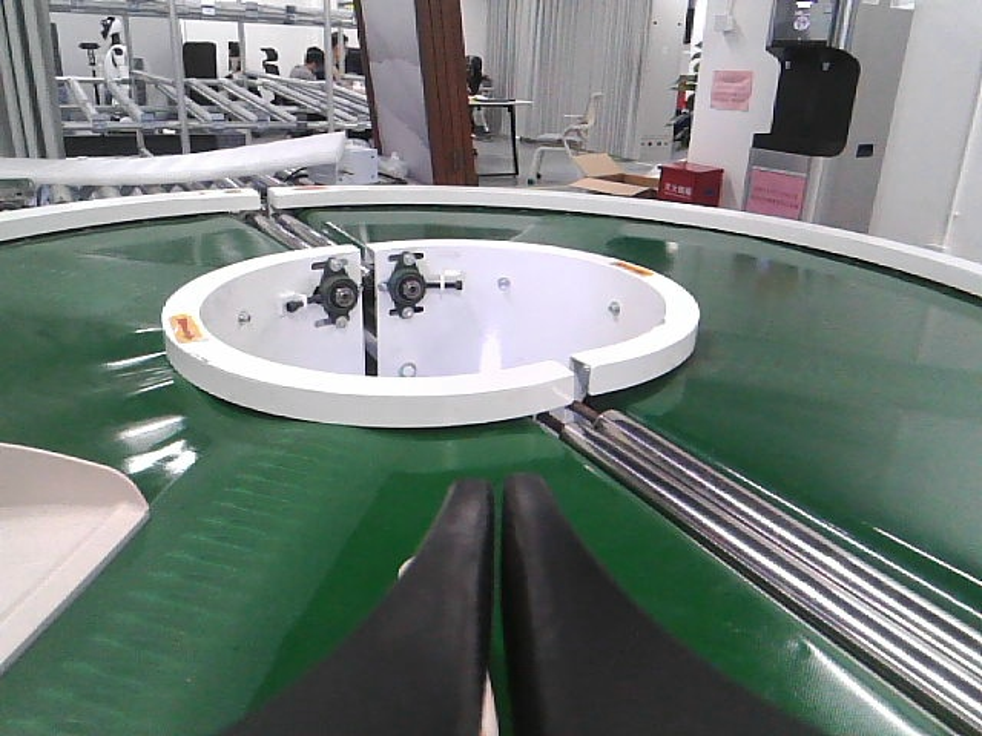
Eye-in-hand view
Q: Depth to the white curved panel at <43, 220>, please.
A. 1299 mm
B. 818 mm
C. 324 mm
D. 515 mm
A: A. 1299 mm
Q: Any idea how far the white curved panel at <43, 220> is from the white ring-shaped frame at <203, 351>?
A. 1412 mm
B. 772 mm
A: B. 772 mm
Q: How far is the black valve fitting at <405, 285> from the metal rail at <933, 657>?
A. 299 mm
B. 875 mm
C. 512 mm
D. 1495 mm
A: B. 875 mm
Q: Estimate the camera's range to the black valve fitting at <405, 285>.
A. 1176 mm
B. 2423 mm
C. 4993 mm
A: A. 1176 mm
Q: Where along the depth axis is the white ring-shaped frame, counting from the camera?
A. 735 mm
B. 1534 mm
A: A. 735 mm
